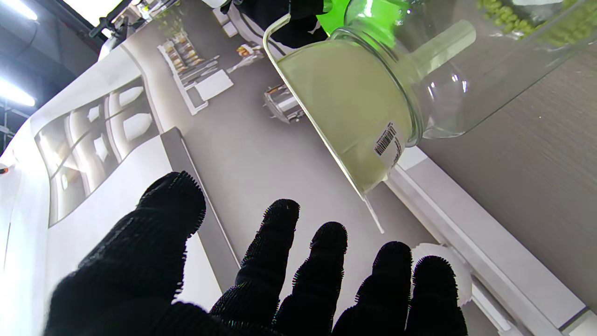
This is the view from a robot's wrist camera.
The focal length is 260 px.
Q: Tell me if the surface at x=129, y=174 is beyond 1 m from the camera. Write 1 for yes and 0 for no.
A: 0
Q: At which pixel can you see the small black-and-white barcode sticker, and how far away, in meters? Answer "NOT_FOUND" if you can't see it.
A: x=387, y=141, 0.143 m
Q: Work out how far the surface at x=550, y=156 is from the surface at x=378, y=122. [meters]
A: roughly 0.253 m
